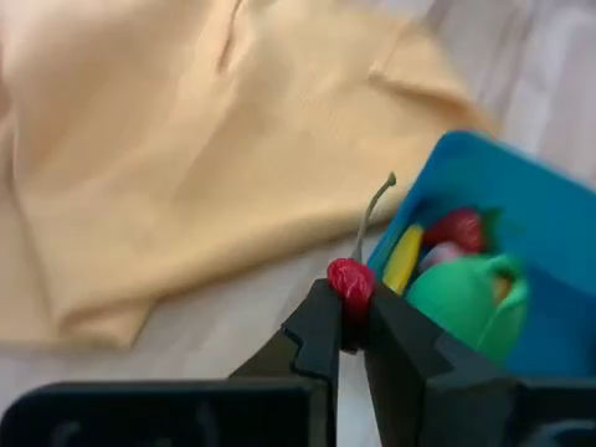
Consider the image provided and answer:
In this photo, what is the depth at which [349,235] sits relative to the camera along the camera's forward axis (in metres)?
0.276

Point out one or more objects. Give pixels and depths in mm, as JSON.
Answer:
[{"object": "thin stem", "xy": [366, 216], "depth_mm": 263}, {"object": "green fruit", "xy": [471, 304], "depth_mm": 191}, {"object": "small red cherry", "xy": [348, 284], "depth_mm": 96}]

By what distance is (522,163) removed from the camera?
21.7 cm

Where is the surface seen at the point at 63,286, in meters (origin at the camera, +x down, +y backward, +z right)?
(0.038, -0.246, -0.141)

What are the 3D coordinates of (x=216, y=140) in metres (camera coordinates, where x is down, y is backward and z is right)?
(-0.059, -0.290, -0.058)

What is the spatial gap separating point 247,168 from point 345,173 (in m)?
0.069

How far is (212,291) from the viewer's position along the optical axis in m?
0.253

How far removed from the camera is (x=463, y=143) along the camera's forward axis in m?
0.223

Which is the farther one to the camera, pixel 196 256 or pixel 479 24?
pixel 479 24

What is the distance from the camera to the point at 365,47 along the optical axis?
34.6cm

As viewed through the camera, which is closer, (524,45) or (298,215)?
(298,215)

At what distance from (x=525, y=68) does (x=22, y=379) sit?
0.447 m

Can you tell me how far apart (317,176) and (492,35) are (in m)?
0.246

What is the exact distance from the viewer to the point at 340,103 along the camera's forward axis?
1.027ft

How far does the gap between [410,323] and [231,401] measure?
0.164 feet

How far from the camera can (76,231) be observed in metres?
0.267

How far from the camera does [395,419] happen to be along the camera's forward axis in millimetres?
67

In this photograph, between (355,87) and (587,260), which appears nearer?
(587,260)
